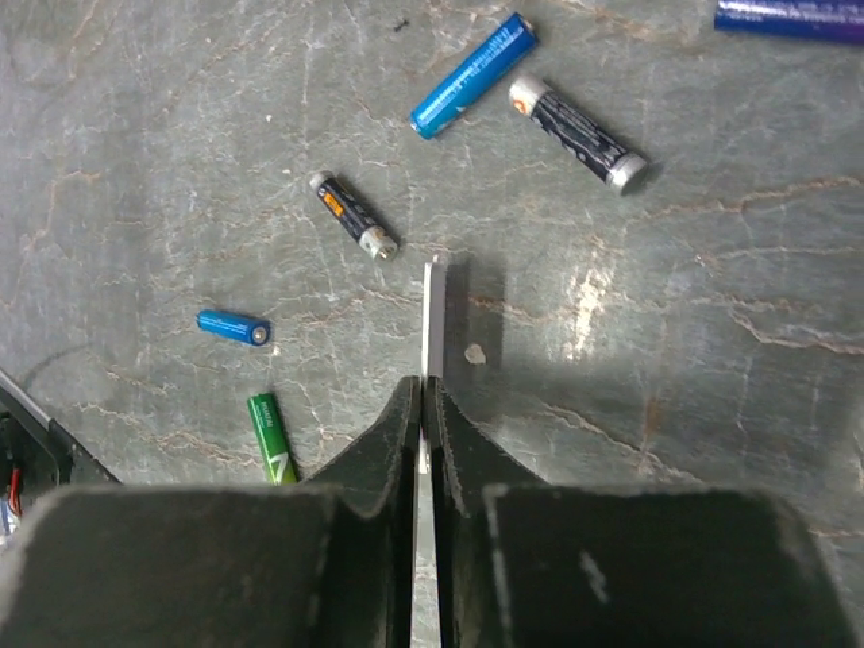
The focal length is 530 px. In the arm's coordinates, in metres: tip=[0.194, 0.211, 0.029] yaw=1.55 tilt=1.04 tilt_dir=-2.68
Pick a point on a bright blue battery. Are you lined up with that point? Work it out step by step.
Bright blue battery: pixel (515, 39)
Going straight down, the gripper lands at: (462, 381)
Gap right in the image ≈ 0.025 m
Gap up in the image ≈ 0.094 m
Image right, in the arm's axes = (cos(yaw), sin(yaw)) = (cos(1.55), sin(1.55)) = (0.021, 1.000)
Image up, in the arm's axes = (-sin(yaw), cos(yaw)) = (-1.000, 0.021)
Move = gap right × image right + gap up × image up = 0.025 × (0.021, 1.000) + 0.094 × (-1.000, 0.021) = (-0.093, 0.027) m
Target = tip + move = (0.194, 0.211) + (-0.093, 0.027) = (0.101, 0.238) m
Distance to move = √((-0.093)² + 0.027²) = 0.097 m
Lined up (within 0.02 m)? 0.097 ≥ 0.02, so no
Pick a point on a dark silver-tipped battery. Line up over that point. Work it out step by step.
Dark silver-tipped battery: pixel (616, 165)
Going straight down, the gripper lands at: (462, 381)
Gap right in the image ≈ 0.052 m
Gap up in the image ≈ 0.056 m
Image right, in the arm's axes = (cos(yaw), sin(yaw)) = (cos(1.55), sin(1.55)) = (0.021, 1.000)
Image up, in the arm's axes = (-sin(yaw), cos(yaw)) = (-1.000, 0.021)
Move = gap right × image right + gap up × image up = 0.052 × (0.021, 1.000) + 0.056 × (-1.000, 0.021) = (-0.055, 0.053) m
Target = tip + move = (0.194, 0.211) + (-0.055, 0.053) = (0.139, 0.264) m
Distance to move = √((-0.055)² + 0.053²) = 0.076 m
Lined up to begin with (within 0.02 m)? 0.076 ≥ 0.02, so no
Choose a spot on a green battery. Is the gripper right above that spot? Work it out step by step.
Green battery: pixel (262, 405)
Going straight down, the gripper lands at: (462, 381)
Gap right in the image ≈ -0.096 m
Gap up in the image ≈ -0.016 m
Image right, in the arm's axes = (cos(yaw), sin(yaw)) = (cos(1.55), sin(1.55)) = (0.021, 1.000)
Image up, in the arm's axes = (-sin(yaw), cos(yaw)) = (-1.000, 0.021)
Move = gap right × image right + gap up × image up = -0.096 × (0.021, 1.000) + (-0.016) × (-1.000, 0.021) = (0.014, -0.096) m
Target = tip + move = (0.194, 0.211) + (0.014, -0.096) = (0.208, 0.115) m
Distance to move = √(0.014² + (-0.096)²) = 0.097 m
Lined up (within 0.02 m)? 0.097 ≥ 0.02, so no
